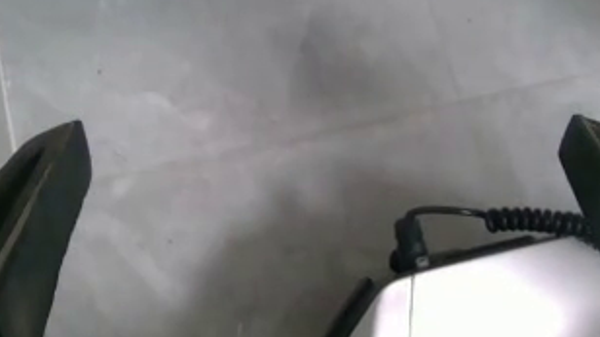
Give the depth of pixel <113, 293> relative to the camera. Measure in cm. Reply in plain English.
It's about 72.0 cm away.
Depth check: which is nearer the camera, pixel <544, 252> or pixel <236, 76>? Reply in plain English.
Pixel <544, 252> sits closer.
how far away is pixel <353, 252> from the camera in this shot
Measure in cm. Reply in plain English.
Roughly 77.3 cm from the viewpoint.
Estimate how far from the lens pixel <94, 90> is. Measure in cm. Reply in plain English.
Depth: 75.9 cm.
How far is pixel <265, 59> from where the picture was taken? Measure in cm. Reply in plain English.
About 80.0 cm.
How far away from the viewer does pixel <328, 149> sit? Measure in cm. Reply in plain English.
79.1 cm, roughly.
